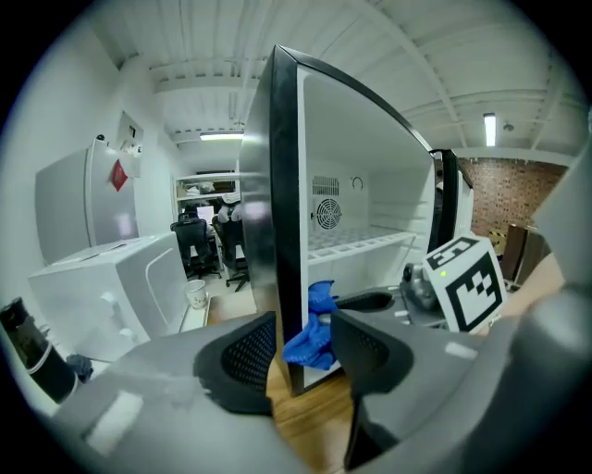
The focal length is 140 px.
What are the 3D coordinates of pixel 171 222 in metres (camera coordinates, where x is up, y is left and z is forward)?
(0.360, 2.554, 2.167)

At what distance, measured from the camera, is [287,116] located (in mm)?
86

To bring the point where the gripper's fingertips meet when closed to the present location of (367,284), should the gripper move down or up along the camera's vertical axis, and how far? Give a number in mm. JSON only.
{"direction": "down", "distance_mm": 111}

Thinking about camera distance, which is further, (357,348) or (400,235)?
(400,235)

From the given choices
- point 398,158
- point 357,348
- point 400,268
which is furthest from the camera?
point 400,268

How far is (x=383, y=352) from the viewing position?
47 mm

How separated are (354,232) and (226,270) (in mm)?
2431

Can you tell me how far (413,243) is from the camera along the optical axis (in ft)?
1.05

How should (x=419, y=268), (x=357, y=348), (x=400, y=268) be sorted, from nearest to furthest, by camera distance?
(x=357, y=348)
(x=419, y=268)
(x=400, y=268)

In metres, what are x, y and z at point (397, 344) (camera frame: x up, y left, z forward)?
(-0.045, -0.041, 0.044)

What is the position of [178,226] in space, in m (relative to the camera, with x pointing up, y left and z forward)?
(0.201, 1.692, 1.573)

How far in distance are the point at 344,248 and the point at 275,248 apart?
0.14 metres

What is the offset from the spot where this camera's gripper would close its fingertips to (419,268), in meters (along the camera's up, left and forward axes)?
(0.023, -0.121, 0.013)

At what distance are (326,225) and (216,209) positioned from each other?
2.85 metres

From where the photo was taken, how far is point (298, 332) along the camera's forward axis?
13.2 cm

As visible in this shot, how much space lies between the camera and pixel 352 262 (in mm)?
463

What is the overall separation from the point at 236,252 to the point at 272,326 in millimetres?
1763

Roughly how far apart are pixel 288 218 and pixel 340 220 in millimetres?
313

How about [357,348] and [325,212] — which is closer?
[357,348]

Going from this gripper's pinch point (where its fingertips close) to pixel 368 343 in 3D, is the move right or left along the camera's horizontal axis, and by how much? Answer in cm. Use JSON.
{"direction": "right", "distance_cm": 2.6}

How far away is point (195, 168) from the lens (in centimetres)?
276.6

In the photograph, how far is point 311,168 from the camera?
323 mm

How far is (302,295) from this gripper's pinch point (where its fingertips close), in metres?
0.02

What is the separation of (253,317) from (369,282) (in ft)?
1.64

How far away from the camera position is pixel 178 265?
36.8cm

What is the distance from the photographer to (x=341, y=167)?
0.36 meters

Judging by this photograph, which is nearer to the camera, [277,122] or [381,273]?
[277,122]
